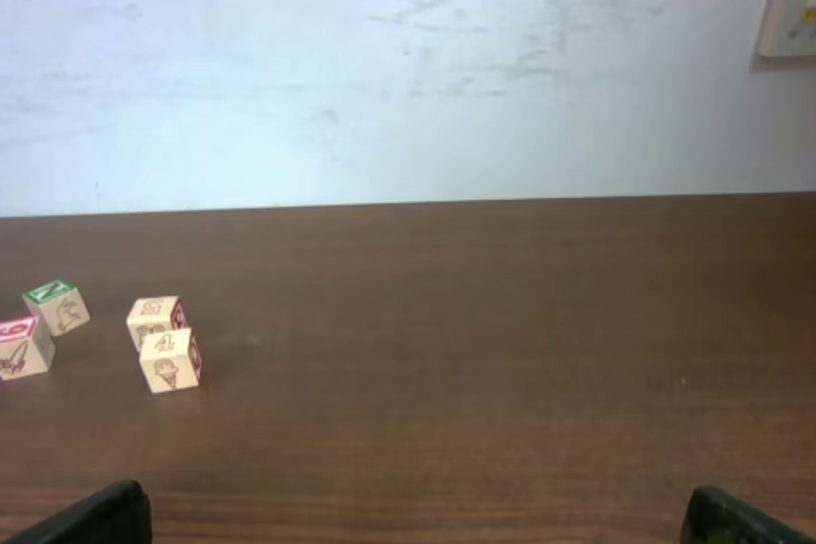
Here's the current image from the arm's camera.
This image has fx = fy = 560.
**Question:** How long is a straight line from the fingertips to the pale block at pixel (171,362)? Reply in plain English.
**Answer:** Measured from the fingertips, the pale block at pixel (171,362) is 30.9cm away.

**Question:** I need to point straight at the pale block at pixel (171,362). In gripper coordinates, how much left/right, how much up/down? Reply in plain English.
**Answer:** The sideways and vertical offset from the gripper's axis to the pale block at pixel (171,362) is 15.9cm to the left and 11.1cm down.

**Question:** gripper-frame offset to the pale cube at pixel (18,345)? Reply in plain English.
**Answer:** In the end effector's own frame, reaching the pale cube at pixel (18,345) takes a move of 27.2cm to the left, 10.9cm down and 26.0cm forward.

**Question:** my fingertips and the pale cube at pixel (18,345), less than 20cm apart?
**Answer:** No

